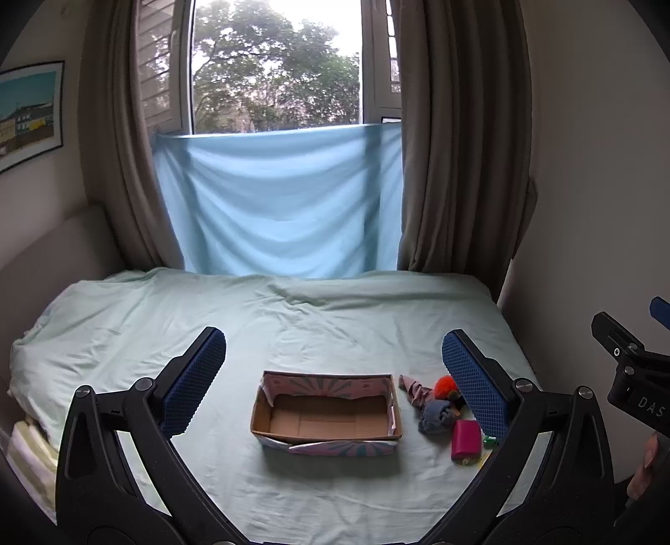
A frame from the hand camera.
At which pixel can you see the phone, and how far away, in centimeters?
This photo doesn't show any phone.
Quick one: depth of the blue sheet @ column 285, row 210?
116.3 cm.
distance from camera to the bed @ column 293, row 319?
89.1 cm.
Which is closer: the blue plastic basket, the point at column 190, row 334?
I don't see the blue plastic basket anywhere in the frame.
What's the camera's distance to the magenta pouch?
43.5 cm.
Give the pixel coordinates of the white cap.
I'd need a view that shows the white cap, and this one doesn't.
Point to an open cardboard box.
column 327, row 415
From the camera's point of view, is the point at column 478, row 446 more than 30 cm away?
Yep.
